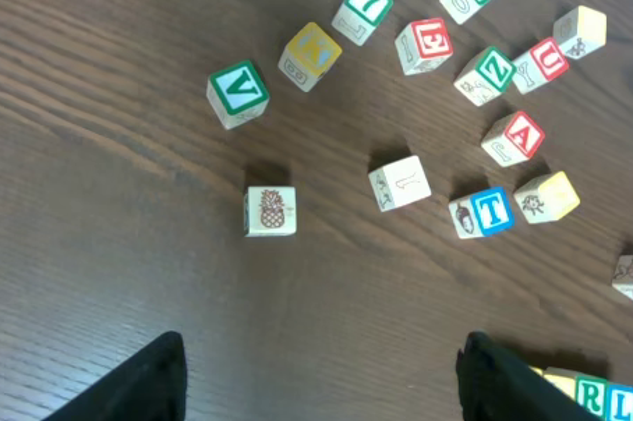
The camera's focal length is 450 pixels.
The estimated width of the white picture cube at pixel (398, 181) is 3.9 centimetres.
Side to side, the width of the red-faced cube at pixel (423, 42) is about 3.9 centimetres.
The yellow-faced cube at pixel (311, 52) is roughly 4.1 centimetres across.
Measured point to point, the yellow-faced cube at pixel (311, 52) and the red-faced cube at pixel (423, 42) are 8.9 centimetres apart.
